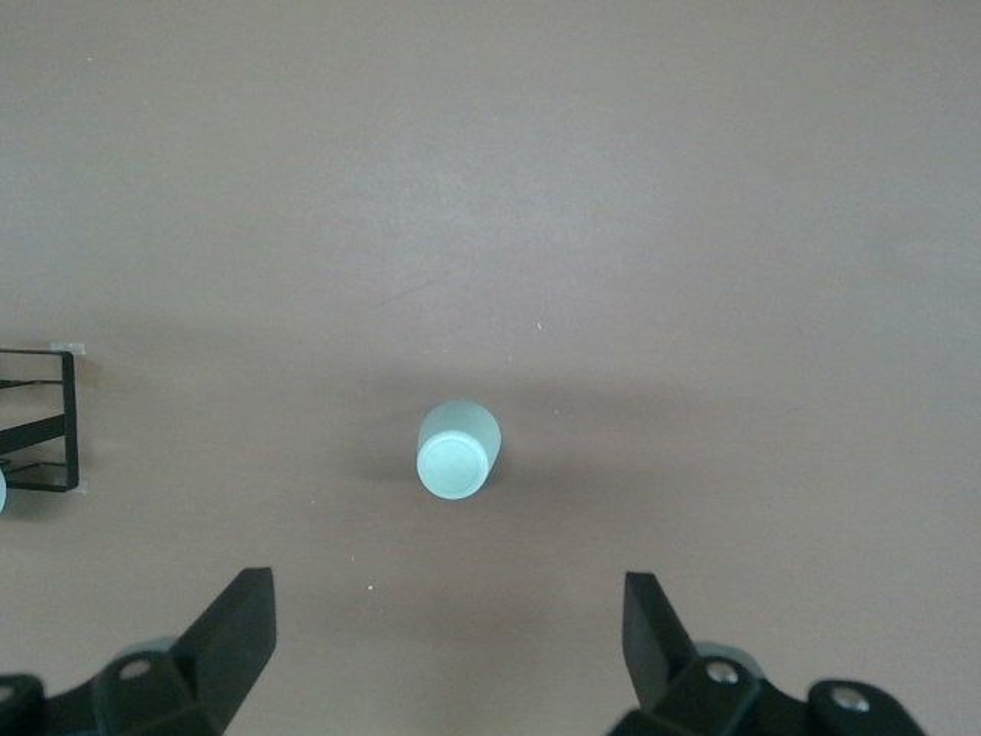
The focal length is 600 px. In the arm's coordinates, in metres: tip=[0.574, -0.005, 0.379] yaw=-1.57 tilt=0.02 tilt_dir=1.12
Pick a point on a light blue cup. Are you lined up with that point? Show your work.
Light blue cup: at (457, 433)
Spot straight below the gripper: (485, 390)
Offset right in the picture: about -0.020 m
Offset up in the picture: about -0.023 m
Picture right, in the arm's axes = (cos(yaw), sin(yaw)) = (cos(-1.57), sin(-1.57)) = (0.001, -1.000)
Picture up, in the arm's axes = (-sin(yaw), cos(yaw)) = (1.000, 0.001)
Move = offset right * picture right + offset up * picture up = -0.020 * (0.001, -1.000) + (-0.023) * (1.000, 0.001) = (-0.023, 0.020) m
Target = tip + move = (0.574, -0.005) + (-0.023, 0.020) = (0.551, 0.015) m
Distance to move = sqrt((-0.023)^2 + 0.020^2) = 0.030 m
Lined up (within 0.02 m)? 0.030 >= 0.02, so no
